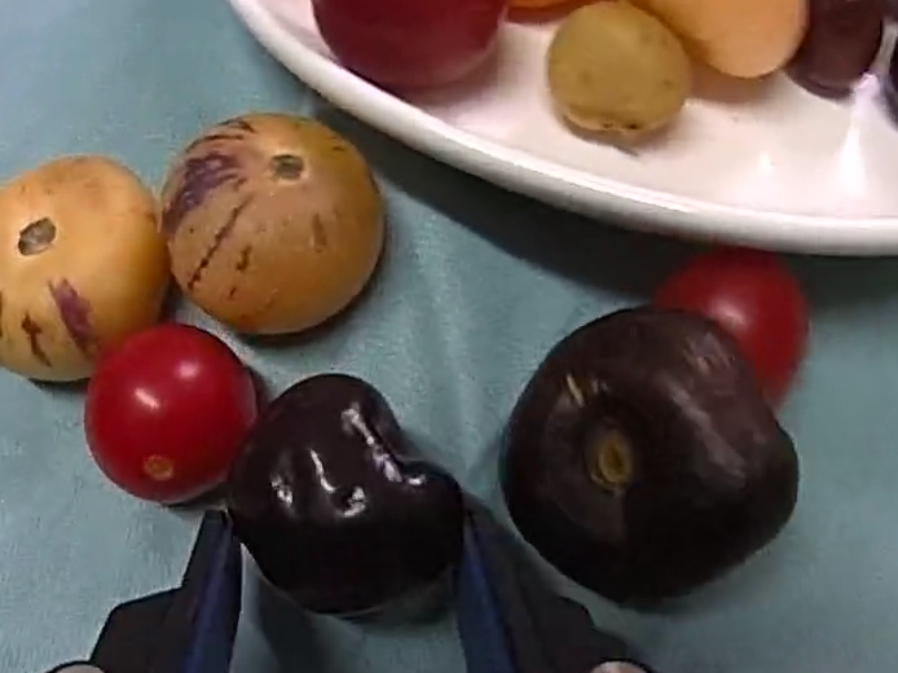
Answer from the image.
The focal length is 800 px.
Query: I'd like to know the width of the small dark purple fruit.
Result: The small dark purple fruit: about 3.5cm.
Query: At what distance from the camera does the white oval plate appear?
Result: It's about 14.2cm away.
